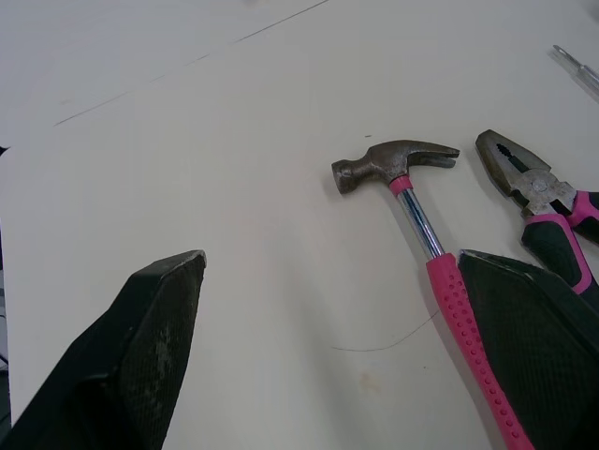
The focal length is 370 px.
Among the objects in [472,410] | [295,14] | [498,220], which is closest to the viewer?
[472,410]

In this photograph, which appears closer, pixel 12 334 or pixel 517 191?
pixel 517 191

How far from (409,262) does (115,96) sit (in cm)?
27.3

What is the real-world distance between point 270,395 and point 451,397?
9.5 centimetres

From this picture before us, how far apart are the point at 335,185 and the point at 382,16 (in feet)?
0.492

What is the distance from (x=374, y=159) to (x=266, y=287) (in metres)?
0.101

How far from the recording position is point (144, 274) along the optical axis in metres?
0.076

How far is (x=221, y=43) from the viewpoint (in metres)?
0.307

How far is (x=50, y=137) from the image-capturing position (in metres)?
0.306

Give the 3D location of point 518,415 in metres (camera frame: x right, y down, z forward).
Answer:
(0.045, 0.039, 0.076)

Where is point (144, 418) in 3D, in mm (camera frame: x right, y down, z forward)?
(-27, 33, 64)

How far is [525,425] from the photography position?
73mm

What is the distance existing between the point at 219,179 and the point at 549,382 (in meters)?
0.225

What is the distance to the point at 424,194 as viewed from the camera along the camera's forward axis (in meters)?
0.225

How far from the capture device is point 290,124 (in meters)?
0.262

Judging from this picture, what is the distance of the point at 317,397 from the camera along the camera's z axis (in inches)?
7.76

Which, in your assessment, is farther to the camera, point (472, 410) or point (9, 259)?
point (9, 259)

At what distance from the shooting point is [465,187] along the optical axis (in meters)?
0.222

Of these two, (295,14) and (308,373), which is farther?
(295,14)

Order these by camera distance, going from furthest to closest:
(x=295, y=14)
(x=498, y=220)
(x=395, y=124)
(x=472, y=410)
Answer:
1. (x=295, y=14)
2. (x=395, y=124)
3. (x=498, y=220)
4. (x=472, y=410)

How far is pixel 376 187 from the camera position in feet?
0.756

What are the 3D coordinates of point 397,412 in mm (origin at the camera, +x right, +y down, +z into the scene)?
(49, 95, 188)
